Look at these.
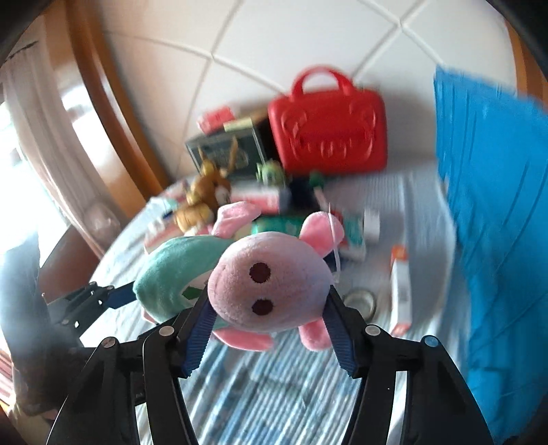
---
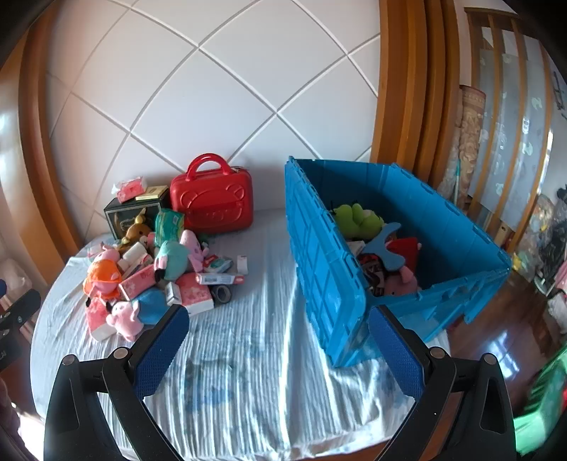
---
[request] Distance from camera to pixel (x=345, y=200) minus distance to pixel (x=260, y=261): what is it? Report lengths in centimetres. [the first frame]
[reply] 35.2cm
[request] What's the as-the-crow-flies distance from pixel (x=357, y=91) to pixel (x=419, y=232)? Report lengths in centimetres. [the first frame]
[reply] 33.2cm
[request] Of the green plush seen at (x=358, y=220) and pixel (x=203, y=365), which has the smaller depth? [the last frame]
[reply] pixel (x=203, y=365)
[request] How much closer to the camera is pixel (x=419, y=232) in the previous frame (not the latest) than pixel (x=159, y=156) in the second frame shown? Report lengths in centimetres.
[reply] 40.4cm
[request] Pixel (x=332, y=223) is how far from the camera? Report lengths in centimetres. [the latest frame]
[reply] 32.8cm
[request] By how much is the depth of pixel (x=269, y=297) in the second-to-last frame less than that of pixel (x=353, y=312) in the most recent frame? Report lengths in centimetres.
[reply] 14.4cm
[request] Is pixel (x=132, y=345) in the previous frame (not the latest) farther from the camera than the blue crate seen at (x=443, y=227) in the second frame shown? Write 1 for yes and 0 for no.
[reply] 0
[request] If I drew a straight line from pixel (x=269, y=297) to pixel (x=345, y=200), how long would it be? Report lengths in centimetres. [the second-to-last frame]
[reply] 40.5cm
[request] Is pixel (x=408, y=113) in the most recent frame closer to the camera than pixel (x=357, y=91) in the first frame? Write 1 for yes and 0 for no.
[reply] 0
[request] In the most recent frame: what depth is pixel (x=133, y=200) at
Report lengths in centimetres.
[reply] 68.2cm
